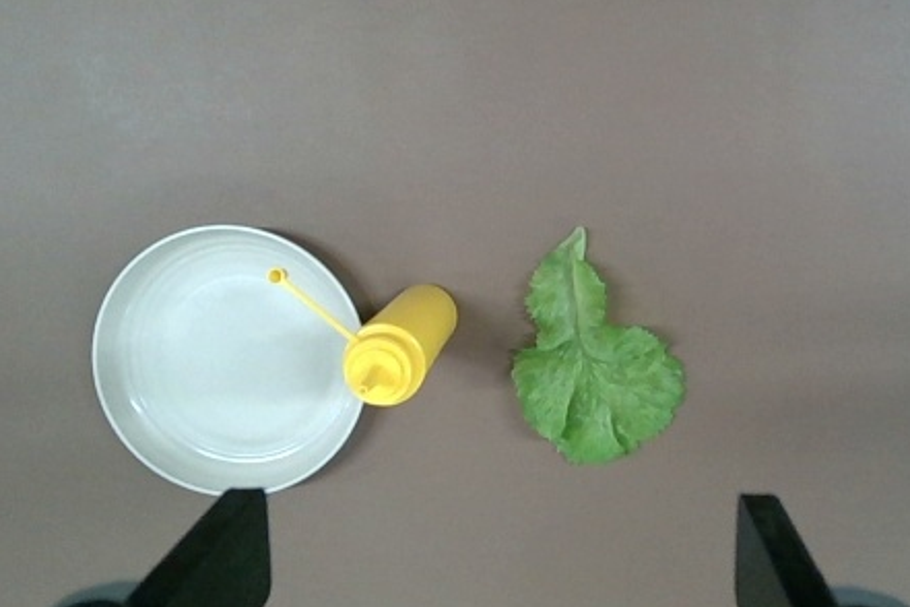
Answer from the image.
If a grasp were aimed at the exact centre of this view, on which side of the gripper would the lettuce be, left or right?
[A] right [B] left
[A] right
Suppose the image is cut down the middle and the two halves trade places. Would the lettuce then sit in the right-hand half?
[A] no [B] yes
[A] no
